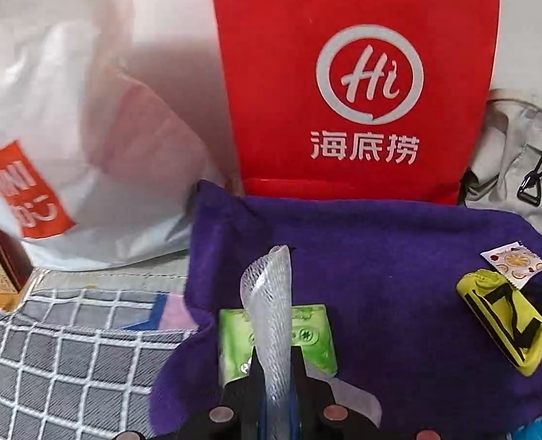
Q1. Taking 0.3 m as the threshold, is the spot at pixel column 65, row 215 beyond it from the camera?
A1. No

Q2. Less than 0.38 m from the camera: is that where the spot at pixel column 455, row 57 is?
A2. Yes

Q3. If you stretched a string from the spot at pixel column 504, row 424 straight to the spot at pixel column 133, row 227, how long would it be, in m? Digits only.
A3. 0.338

